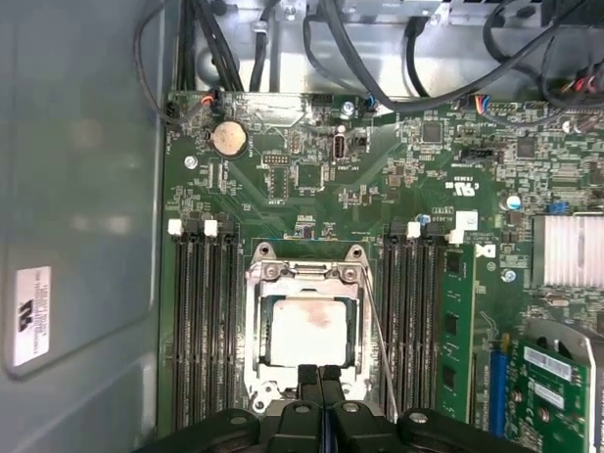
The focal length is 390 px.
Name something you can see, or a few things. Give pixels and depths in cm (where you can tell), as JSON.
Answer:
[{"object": "case wall", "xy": [75, 189], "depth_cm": 14.7}, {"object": "cpu cover", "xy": [304, 273], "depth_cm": 22.8}, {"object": "thin wire locking lever", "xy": [386, 368]}]

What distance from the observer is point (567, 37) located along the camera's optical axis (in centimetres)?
23.6

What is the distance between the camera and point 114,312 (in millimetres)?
181

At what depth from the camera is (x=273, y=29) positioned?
0.252m

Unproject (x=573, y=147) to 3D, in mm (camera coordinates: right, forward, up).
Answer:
(166, 238, 48)

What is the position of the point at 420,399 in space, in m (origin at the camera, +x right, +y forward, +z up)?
(0.071, 0.230, -0.104)

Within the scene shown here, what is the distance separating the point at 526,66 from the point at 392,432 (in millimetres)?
227

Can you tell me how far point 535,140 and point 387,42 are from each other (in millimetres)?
111

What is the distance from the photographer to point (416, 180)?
236 millimetres

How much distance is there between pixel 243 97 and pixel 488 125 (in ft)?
0.495

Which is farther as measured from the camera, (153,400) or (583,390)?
(153,400)

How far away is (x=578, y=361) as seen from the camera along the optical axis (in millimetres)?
173

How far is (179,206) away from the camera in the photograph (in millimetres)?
234

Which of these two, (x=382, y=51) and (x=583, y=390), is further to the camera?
(x=382, y=51)

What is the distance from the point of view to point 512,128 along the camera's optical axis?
0.238m

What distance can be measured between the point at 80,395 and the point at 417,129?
0.724ft

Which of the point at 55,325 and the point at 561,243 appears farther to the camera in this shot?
the point at 561,243

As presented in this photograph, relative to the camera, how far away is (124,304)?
7.52 inches
